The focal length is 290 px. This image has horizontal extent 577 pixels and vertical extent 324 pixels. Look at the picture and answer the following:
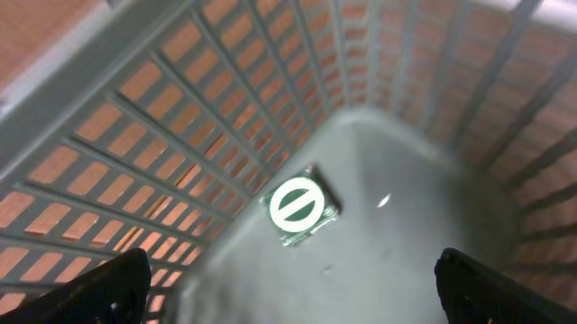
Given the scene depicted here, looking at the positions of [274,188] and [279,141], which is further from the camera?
[274,188]

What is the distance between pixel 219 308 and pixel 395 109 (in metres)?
0.292

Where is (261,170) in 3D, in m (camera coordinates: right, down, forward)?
(-0.032, 0.009, 0.326)

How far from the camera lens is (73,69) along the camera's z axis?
0.517 feet

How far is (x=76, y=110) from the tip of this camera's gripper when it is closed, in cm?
15.6

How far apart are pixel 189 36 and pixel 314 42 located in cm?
12.1

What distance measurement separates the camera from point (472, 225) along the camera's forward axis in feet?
0.928

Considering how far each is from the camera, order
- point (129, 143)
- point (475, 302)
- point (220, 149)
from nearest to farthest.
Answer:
point (475, 302) < point (129, 143) < point (220, 149)

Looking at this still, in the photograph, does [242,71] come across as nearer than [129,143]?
No

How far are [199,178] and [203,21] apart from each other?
134 millimetres

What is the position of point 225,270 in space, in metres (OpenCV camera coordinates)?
(-0.074, 0.123, 0.331)

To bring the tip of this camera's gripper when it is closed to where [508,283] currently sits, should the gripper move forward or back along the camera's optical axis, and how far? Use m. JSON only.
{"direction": "back", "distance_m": 0.026}

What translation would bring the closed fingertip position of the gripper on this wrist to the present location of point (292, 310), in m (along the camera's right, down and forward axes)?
(0.002, 0.118, 0.203)

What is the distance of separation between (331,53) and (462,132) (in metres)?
0.148

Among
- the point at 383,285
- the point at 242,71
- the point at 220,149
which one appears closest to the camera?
the point at 242,71

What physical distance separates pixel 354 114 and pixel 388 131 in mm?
45

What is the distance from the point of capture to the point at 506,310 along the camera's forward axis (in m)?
0.065

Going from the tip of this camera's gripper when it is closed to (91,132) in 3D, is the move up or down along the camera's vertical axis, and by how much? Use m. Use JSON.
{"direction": "up", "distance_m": 0.052}

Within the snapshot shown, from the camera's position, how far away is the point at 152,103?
0.645 feet

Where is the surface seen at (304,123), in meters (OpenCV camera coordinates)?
(0.015, -0.044, 0.334)

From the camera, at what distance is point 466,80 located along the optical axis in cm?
23.1

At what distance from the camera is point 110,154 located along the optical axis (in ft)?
0.639

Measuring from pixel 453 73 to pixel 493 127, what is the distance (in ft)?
0.195

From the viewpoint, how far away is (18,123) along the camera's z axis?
0.500 ft

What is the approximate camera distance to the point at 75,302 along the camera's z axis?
0.064 m

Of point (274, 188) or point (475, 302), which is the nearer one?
point (475, 302)

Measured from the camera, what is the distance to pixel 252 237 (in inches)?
13.26
